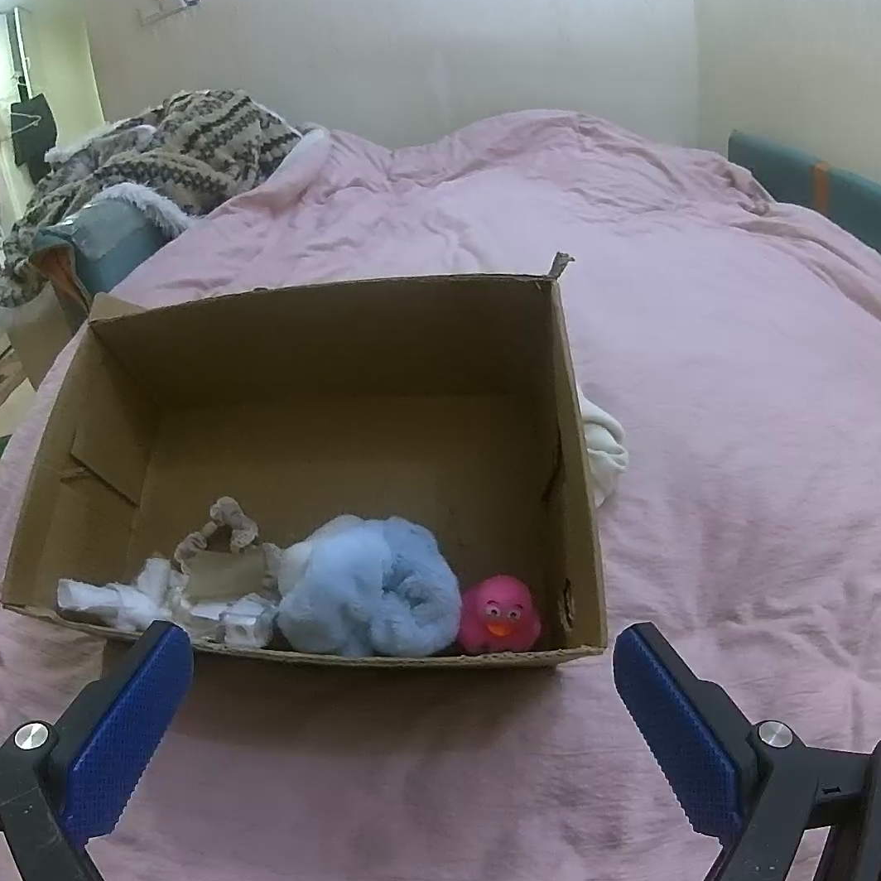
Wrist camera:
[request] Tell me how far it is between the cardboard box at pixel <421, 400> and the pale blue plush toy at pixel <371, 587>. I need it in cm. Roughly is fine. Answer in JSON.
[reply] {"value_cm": 15}
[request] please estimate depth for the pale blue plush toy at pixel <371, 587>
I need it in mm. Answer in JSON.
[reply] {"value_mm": 226}
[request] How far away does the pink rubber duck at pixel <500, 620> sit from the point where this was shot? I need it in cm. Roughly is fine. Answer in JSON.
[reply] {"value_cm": 23}
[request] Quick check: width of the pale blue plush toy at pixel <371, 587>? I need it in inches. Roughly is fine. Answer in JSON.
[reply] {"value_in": 3}
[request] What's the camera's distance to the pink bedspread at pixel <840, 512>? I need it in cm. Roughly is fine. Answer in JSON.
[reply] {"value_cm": 27}
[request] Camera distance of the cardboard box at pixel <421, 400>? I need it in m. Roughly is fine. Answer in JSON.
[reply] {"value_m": 0.34}
